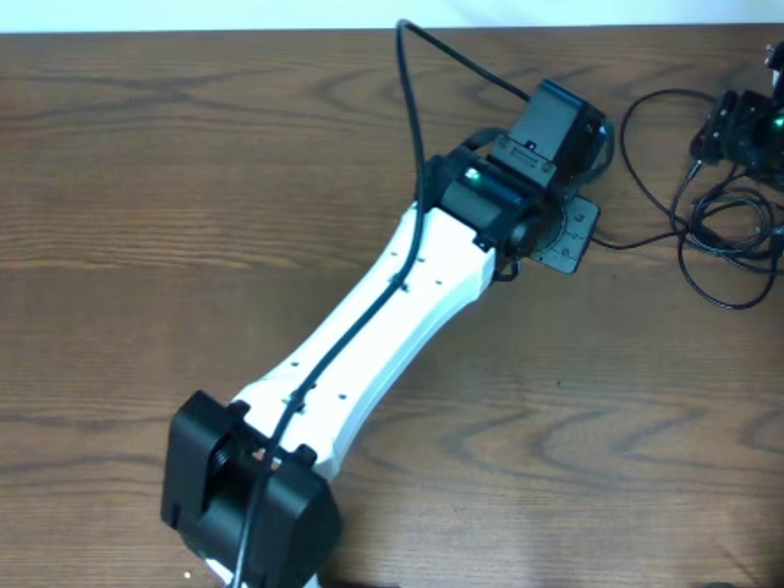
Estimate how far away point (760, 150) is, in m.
0.72
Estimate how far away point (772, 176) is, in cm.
73.9
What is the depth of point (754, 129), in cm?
73.2
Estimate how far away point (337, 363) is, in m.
0.46
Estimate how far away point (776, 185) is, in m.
0.76
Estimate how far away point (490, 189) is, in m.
0.52
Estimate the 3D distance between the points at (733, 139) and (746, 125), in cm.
1.8
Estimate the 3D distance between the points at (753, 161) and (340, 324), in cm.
44.7
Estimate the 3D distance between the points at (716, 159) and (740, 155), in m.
0.03
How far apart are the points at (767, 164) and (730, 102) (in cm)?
7.0
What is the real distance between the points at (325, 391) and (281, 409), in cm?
2.6
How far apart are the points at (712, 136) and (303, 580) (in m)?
0.53
